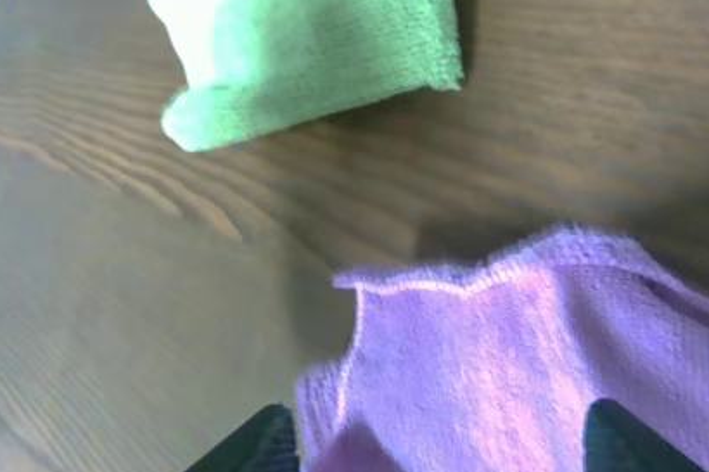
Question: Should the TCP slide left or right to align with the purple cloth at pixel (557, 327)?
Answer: Right

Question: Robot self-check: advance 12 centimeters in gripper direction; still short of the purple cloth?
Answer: No

